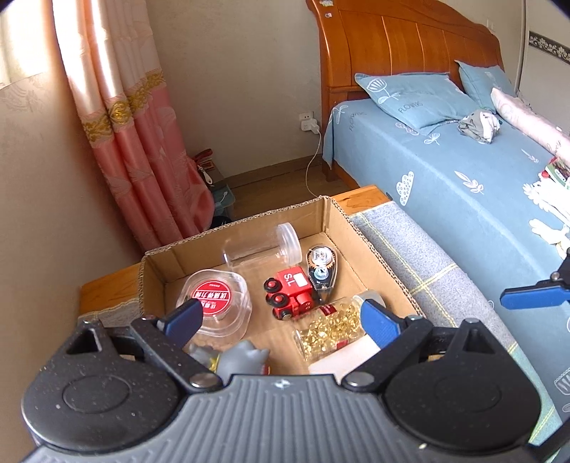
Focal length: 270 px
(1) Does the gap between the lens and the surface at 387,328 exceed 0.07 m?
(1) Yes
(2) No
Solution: 1
